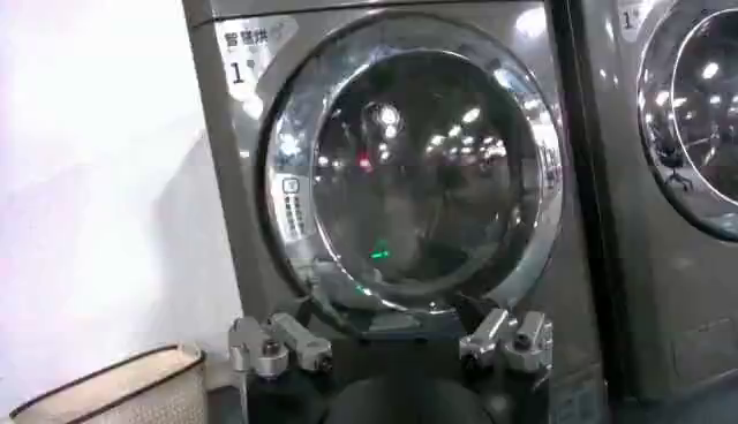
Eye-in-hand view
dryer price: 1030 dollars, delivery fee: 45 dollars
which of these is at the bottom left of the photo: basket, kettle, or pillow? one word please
basket
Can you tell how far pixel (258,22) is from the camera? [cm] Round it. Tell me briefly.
The z-distance from the camera to pixel (258,22) is 58 centimetres.
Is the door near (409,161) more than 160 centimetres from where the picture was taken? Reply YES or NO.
NO
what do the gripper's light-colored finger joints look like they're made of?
silvery metal
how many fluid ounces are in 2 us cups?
16 fluid ounces
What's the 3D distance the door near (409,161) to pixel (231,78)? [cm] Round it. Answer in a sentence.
In the real scene, the door near (409,161) and pixel (231,78) are separated by 32 centimetres, point to point.
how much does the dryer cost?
1030 dollars
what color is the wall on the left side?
the wall on the left is white.
